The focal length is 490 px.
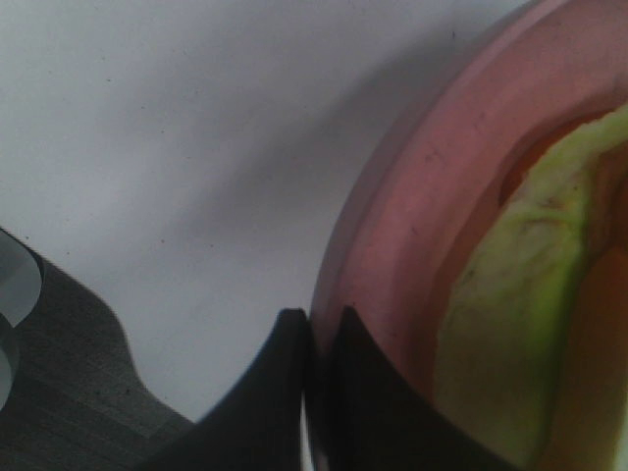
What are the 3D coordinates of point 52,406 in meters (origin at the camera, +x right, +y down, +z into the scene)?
(-0.596, 0.434, 1.130)

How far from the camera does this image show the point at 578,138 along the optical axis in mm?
123

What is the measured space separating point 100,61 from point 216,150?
0.056m

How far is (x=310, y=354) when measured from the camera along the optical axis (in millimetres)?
102

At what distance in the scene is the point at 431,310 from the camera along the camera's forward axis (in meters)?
0.130

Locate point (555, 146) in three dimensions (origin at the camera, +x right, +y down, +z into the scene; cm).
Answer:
(6.0, -1.7, 12.3)

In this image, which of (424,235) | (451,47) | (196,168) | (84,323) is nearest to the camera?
(424,235)

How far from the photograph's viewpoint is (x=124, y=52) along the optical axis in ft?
0.628

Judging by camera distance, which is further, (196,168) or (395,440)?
(196,168)

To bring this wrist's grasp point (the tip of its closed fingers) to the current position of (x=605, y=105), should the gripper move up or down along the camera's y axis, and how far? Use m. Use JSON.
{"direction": "up", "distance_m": 0.060}

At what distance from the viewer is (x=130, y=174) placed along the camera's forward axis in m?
0.207

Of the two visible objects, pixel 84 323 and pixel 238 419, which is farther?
pixel 84 323

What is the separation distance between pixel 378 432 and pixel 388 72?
194 millimetres

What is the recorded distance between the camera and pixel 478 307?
128 millimetres

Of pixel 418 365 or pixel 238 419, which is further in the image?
pixel 418 365

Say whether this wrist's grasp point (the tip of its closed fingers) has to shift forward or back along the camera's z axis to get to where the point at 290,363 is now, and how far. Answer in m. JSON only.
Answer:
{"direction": "back", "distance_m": 0.031}

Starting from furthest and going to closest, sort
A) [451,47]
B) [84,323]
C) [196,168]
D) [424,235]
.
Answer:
[84,323], [451,47], [196,168], [424,235]

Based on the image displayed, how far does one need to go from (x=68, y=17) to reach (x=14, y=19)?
0.018 meters

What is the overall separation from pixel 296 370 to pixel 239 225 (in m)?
0.148

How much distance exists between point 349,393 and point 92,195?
16.2 cm

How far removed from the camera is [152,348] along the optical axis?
0.778 feet

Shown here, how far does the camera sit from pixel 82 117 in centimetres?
19.4

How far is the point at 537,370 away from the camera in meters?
0.128

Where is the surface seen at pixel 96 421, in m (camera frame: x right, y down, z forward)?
(-0.521, 0.491, 1.187)

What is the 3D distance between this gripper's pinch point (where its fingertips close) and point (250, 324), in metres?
0.138

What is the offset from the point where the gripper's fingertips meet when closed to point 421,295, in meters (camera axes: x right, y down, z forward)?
(0.028, -0.010, 0.008)

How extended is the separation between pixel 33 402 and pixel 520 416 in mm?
1248
